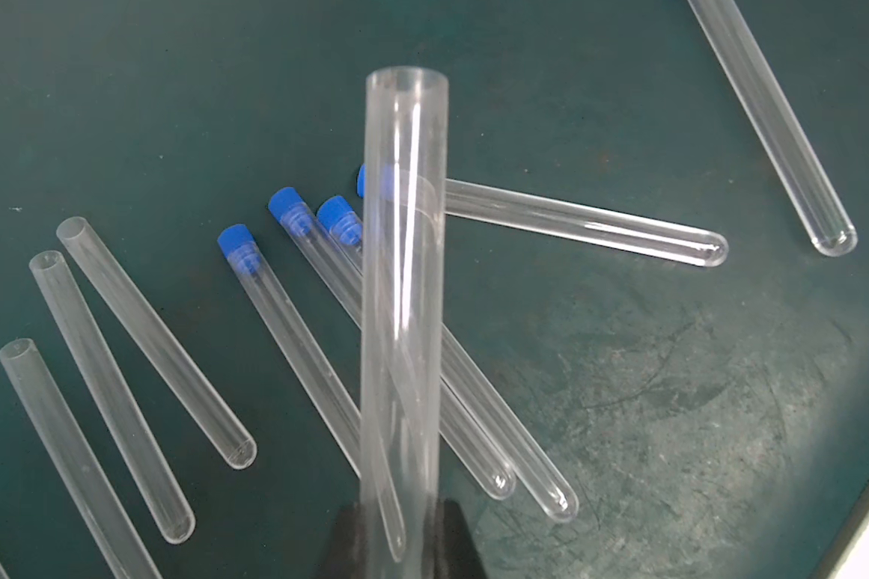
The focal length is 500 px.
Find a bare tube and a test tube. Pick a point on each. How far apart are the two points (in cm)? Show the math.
Bare tube: at (75, 322), depth: about 24.5 cm
Test tube: at (729, 35), depth: about 23.0 cm
Offset across the image: about 33.3 cm
Depth offset = 24.5 - 23.0 = 1.5 cm
Distance = sqrt(offset across the image^2 + depth offset^2) = sqrt(33.3^2 + 1.5^2) = 33.3 cm
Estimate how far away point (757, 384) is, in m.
0.195
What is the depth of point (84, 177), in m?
0.265
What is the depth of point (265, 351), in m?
0.227
